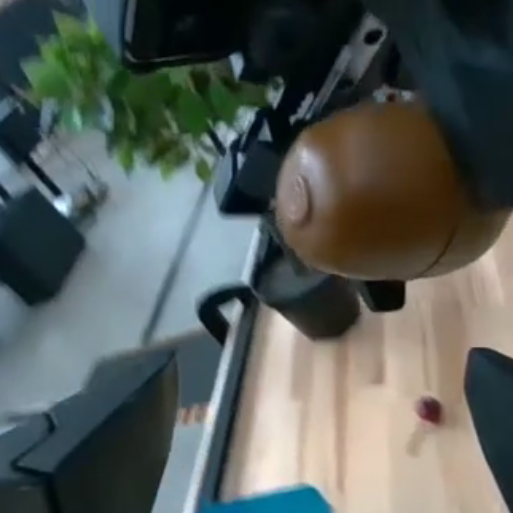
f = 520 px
How much farther forward along the tool axis is the kiwi than the fingertips?
0.023 m.
Gripper needs to face the kiwi. What's the shift across and up/down?
0.013 m to the right, 0.037 m up.
